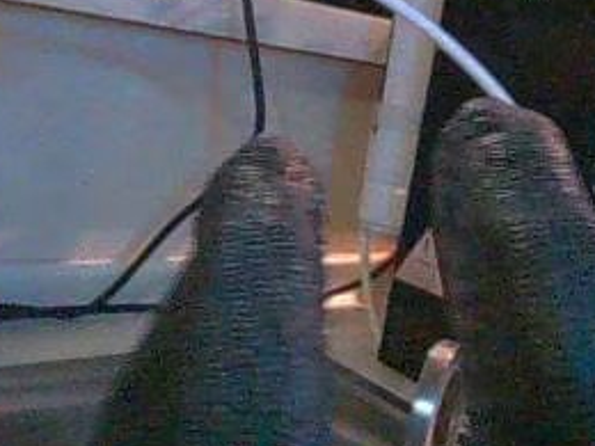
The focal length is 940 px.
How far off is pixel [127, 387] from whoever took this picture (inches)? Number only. 2.8
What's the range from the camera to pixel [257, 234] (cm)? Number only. 8.3
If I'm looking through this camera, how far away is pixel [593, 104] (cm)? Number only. 50.8
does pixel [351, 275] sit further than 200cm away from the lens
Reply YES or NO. NO
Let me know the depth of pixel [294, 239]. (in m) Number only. 0.084
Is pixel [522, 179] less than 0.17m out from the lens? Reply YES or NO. YES
